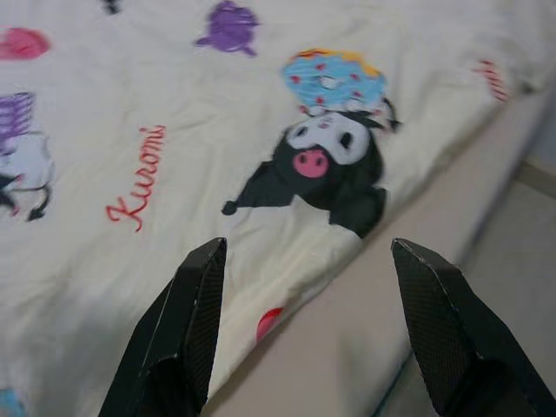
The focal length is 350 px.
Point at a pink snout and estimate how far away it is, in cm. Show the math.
Pixel: (309, 162)
Edges: (293, 163), (328, 163)
Apparent size = 328 - 293 = 35 px
Actual size ≈ 4.2 cm
Depth = focal length * actual size / apparent size = 350 * 4.2 / 35 = 42.0 cm
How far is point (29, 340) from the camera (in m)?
0.351
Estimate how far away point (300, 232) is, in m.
0.383
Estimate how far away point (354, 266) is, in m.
0.399
